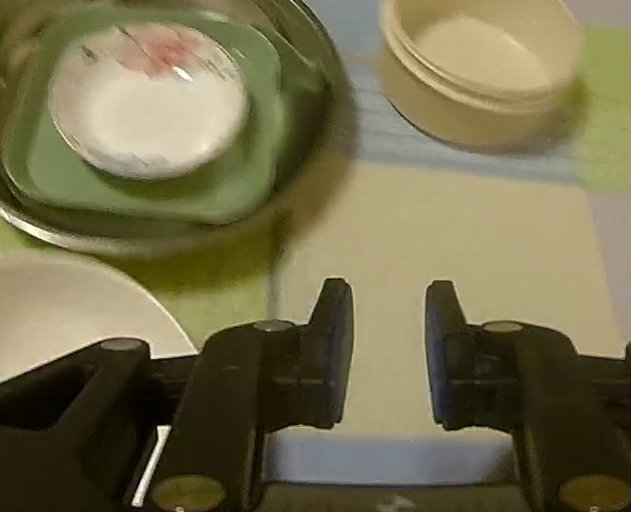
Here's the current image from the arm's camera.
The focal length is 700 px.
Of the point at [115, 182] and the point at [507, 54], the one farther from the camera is the point at [507, 54].
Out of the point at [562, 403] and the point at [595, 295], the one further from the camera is the point at [595, 295].
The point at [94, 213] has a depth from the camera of 32.1 centimeters.
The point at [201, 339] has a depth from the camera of 31.0 centimeters.
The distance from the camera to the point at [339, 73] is 36.4 centimeters.
